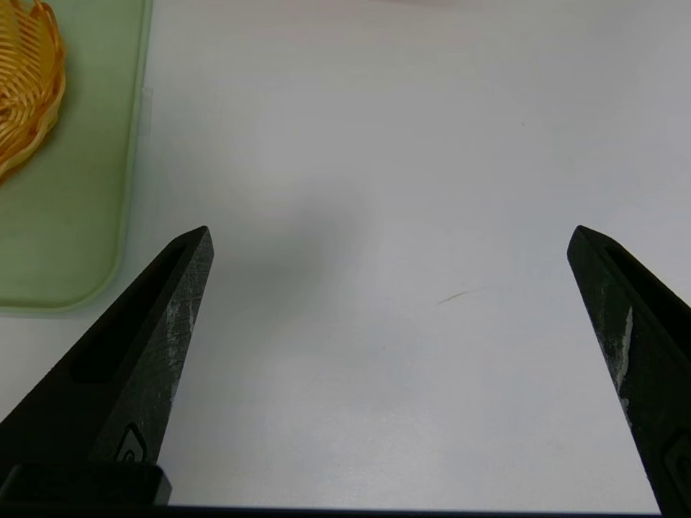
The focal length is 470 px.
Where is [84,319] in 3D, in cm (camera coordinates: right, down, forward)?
(-14.7, 3.4, 26.2)

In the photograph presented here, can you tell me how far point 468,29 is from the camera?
331mm

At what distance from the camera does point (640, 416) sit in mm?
86

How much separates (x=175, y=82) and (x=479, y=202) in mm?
210

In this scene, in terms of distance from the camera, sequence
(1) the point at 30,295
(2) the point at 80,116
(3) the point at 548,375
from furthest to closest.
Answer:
(3) the point at 548,375 > (2) the point at 80,116 > (1) the point at 30,295

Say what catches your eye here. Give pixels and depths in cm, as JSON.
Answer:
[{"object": "faint thin scratch", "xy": [460, 294], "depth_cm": 29.9}]

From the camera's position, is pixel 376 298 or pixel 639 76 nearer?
pixel 376 298

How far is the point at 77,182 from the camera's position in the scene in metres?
0.272

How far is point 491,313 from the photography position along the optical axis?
0.300 metres

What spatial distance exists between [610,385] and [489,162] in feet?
0.552

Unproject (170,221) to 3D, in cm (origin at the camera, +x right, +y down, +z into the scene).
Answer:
(-10.4, -2.2, 27.8)

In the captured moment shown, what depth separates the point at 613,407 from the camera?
0.302 metres

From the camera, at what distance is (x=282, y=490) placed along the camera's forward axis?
26.4 cm

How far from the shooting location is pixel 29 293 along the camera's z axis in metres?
0.258

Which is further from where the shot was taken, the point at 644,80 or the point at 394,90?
the point at 644,80

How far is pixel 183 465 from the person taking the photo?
0.259 metres

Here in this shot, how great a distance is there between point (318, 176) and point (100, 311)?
15.1 centimetres

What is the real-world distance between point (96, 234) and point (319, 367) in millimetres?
151
